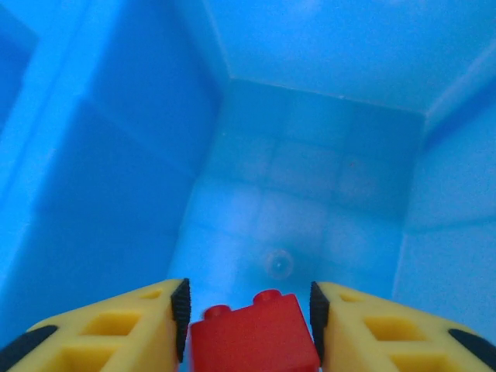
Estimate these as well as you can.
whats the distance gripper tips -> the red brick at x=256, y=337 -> 1.5 centimetres.
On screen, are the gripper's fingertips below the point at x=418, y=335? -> No.
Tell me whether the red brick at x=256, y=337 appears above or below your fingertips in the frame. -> Below.
